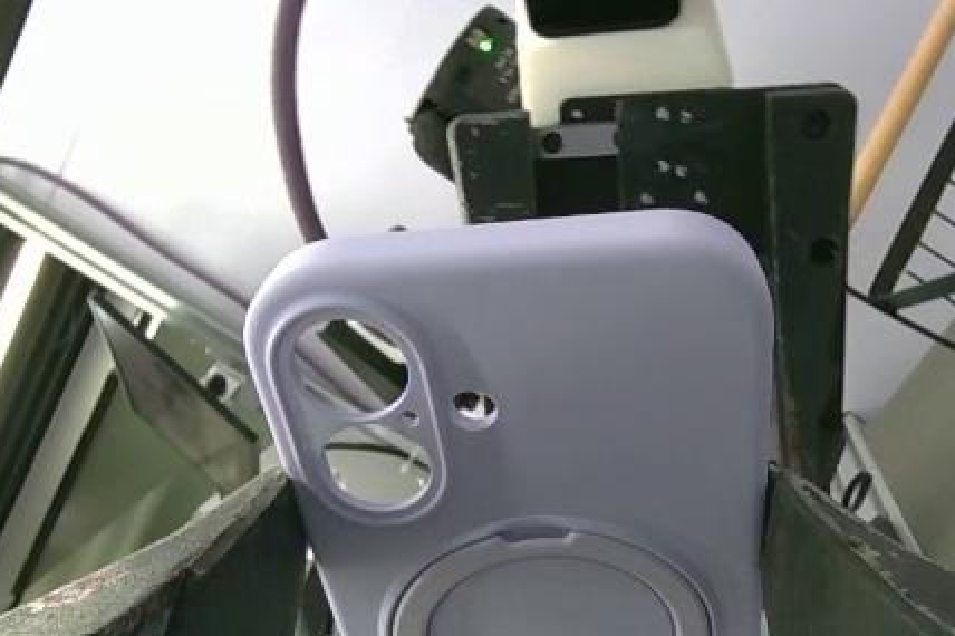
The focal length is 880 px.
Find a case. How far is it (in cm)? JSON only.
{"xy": [550, 614], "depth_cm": 14.9}
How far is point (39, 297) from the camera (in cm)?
350.7
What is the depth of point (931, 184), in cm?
58.7
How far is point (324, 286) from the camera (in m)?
0.117
